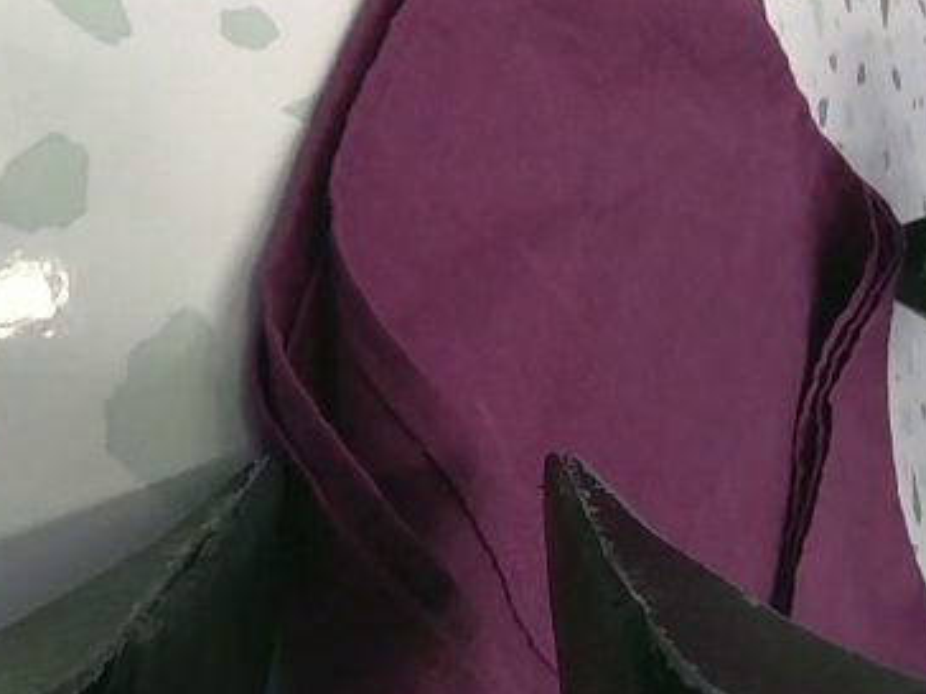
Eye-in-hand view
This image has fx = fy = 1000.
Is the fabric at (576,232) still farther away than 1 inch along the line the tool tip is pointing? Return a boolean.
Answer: true
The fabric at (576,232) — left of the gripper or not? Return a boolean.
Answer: false
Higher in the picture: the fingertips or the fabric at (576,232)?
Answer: the fabric at (576,232)
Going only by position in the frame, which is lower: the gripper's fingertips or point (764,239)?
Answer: the gripper's fingertips
